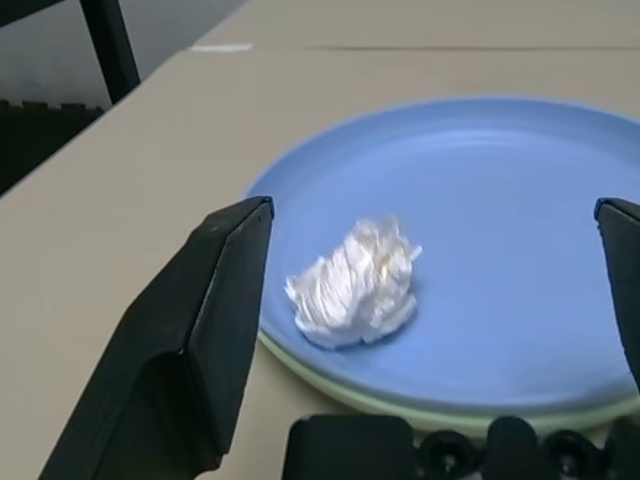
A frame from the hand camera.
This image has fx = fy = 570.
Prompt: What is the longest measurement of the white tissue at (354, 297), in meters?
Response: 0.04 meters

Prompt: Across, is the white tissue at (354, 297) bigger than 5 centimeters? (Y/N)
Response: N

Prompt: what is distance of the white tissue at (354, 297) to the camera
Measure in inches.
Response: 7 inches

